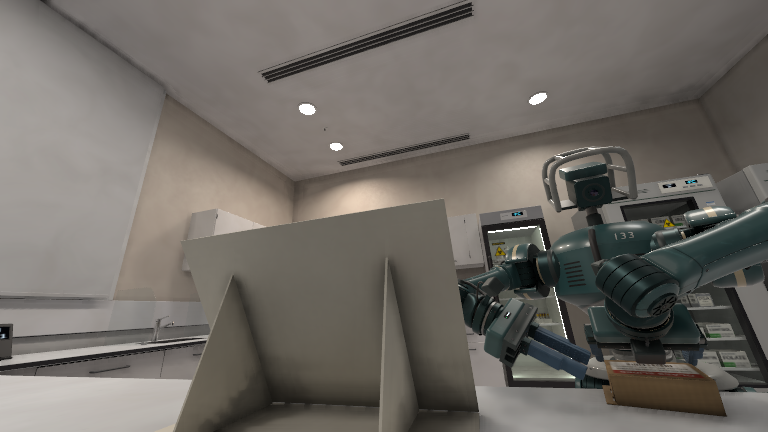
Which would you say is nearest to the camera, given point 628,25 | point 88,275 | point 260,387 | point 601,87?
point 260,387

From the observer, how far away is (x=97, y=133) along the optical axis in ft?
7.135

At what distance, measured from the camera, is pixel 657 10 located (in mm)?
2283

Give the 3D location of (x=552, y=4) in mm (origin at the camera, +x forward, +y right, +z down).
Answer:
(2195, 1339, -1681)

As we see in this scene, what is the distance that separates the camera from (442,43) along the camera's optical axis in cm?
247.0

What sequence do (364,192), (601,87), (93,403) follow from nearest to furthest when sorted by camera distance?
(93,403)
(601,87)
(364,192)

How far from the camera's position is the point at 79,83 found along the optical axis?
6.930 feet

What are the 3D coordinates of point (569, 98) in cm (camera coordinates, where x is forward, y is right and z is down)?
(322.0, 216.3, -137.0)

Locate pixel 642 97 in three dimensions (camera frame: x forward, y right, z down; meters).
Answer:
(3.266, 3.057, -1.401)

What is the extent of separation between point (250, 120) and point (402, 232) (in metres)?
3.566

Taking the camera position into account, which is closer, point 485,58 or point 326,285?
point 326,285

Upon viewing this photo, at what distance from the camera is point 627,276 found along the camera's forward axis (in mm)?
331

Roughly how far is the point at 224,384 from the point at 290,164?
4.241 metres

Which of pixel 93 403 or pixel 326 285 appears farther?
pixel 93 403

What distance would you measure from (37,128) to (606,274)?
3096mm

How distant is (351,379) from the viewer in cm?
42.1

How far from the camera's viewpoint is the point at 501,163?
382.9 centimetres

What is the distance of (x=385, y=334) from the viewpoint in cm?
30.7

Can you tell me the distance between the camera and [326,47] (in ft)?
8.039

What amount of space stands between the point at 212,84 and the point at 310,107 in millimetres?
962

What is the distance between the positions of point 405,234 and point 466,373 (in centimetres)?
20.7

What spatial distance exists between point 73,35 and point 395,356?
11.058 ft

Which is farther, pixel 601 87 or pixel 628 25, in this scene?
pixel 601 87
